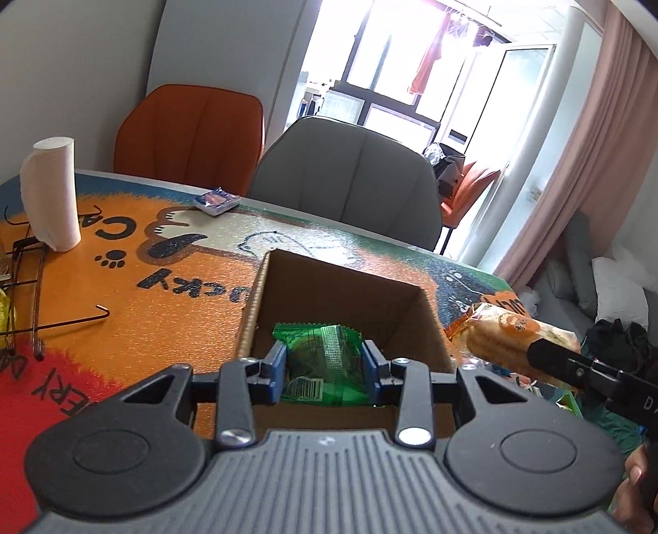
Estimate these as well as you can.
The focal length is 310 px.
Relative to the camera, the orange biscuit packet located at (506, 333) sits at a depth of 164 mm.
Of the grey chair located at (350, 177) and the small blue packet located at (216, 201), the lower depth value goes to the small blue packet.
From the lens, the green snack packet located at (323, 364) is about 134 mm away.
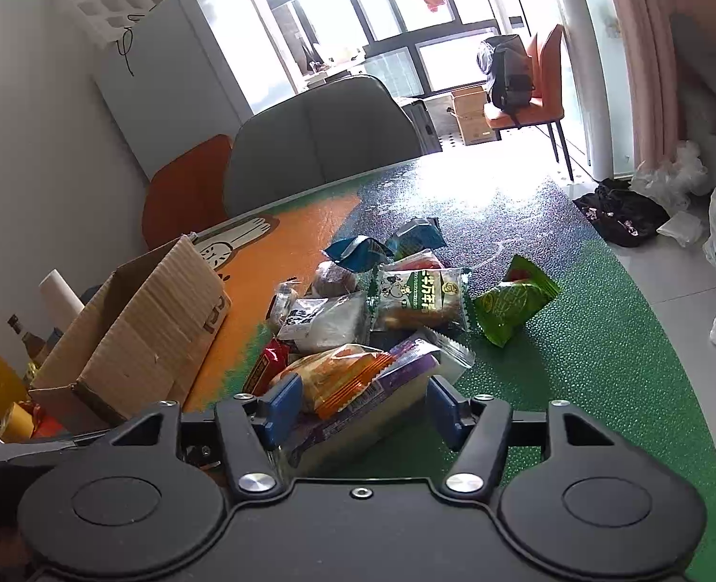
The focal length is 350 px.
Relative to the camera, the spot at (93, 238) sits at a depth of 915 mm.
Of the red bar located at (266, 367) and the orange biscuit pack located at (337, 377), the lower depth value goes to the orange biscuit pack.
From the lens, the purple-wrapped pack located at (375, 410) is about 187 mm away.
